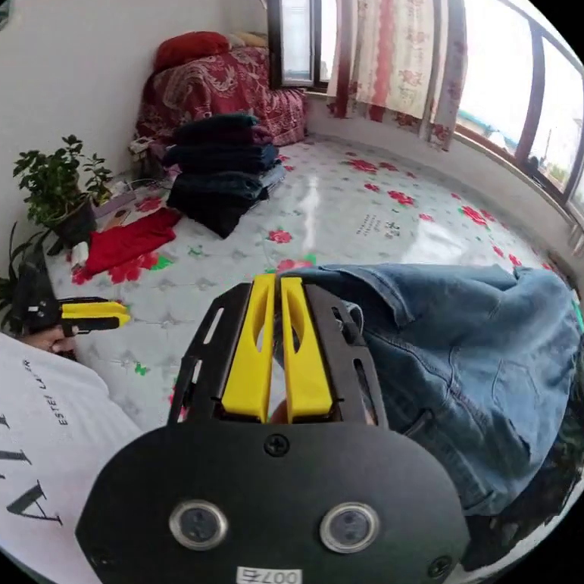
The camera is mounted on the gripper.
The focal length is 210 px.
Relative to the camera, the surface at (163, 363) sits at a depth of 399 millimetres.
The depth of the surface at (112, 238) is 585 millimetres.
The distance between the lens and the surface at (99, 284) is 492 millimetres.
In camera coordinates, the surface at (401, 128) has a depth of 1102 millimetres.
